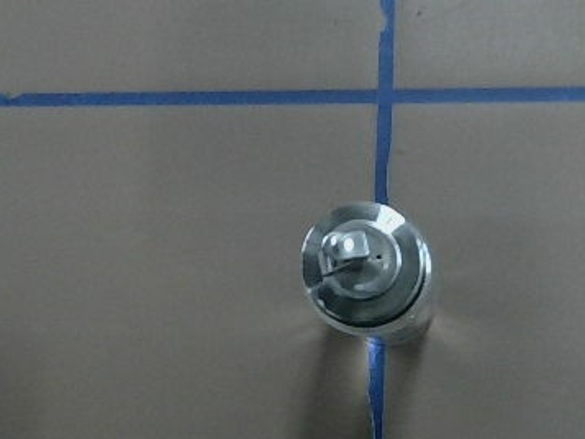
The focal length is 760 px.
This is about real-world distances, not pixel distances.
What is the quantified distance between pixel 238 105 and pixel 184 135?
4.2 cm

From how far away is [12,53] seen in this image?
54.5 cm

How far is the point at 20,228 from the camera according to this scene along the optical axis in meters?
0.520

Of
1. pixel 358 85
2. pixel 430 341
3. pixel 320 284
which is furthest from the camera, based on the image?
pixel 358 85

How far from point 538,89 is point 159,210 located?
258 millimetres

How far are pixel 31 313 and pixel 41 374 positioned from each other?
0.041 metres

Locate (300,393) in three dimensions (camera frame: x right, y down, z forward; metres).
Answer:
(0.005, 0.109, 0.470)

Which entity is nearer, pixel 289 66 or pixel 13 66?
pixel 289 66

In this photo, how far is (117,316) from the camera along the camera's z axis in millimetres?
498

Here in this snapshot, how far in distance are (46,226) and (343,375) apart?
8.83 inches

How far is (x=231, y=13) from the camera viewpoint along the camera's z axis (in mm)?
524

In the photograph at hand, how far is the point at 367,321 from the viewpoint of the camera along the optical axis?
1.036 feet

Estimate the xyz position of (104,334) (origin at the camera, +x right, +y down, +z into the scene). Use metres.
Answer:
(-0.123, 0.076, 0.497)

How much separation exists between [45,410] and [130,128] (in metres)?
0.195

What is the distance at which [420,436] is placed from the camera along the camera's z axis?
455mm

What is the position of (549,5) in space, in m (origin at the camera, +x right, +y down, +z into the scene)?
(0.166, -0.138, 0.490)

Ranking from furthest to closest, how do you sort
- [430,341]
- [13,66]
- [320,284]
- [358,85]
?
[13,66] > [358,85] > [430,341] > [320,284]

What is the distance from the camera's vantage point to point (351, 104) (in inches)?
19.65

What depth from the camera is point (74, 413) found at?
0.491 metres

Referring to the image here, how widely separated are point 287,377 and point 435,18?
0.252m

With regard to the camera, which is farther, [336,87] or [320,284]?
[336,87]

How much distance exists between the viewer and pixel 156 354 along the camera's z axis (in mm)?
489

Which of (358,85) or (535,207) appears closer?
(535,207)
